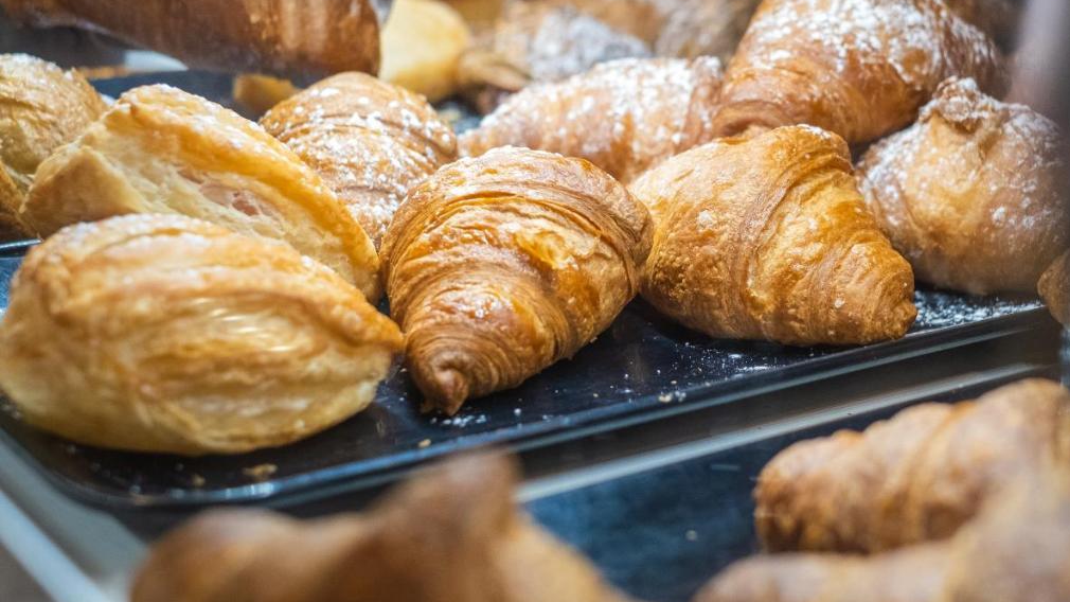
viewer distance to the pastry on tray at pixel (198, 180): 67 centimetres
